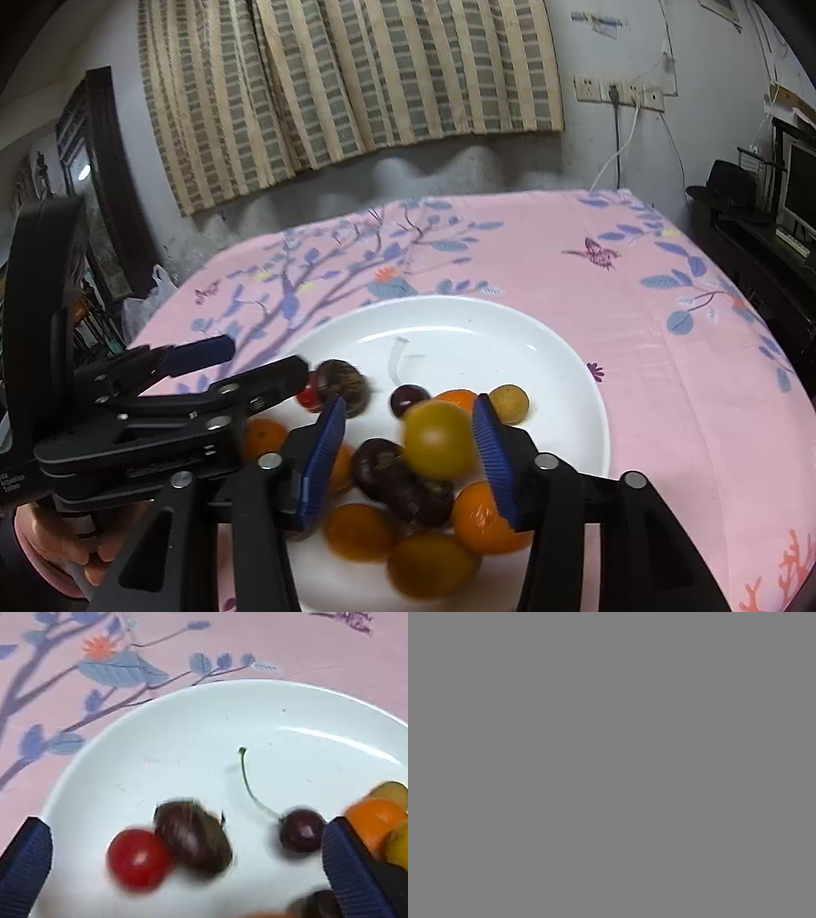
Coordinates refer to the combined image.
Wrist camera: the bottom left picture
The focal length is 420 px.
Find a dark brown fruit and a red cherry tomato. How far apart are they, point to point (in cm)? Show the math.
Dark brown fruit: at (192, 836), depth ≈ 17.2 cm
Red cherry tomato: at (138, 859), depth ≈ 17.1 cm
Difference across the image ≈ 2.5 cm
Depth difference = 17.2 − 17.1 = 0.1 cm
Total distance = √(difference across the image² + depth difference²) = √(2.5² + 0.1²) = 2.5 cm
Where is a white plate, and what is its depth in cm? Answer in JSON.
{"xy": [163, 737], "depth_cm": 24.0}
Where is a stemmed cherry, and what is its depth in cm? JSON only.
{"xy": [299, 829], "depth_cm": 19.3}
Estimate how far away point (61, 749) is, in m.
0.25
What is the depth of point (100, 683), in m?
0.29
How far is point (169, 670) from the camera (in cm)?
31.2
